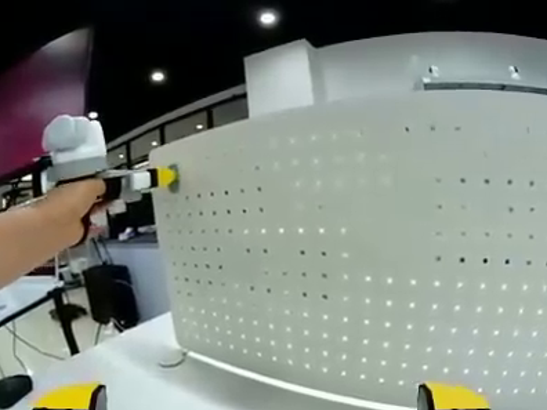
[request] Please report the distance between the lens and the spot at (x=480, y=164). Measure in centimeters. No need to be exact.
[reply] 23
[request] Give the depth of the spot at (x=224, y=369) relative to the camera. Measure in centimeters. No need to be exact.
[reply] 42
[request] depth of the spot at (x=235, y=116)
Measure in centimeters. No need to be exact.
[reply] 384
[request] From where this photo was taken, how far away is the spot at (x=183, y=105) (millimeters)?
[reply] 4255
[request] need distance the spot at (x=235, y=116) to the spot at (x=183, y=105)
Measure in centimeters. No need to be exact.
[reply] 105
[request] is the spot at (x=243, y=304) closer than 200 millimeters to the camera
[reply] no
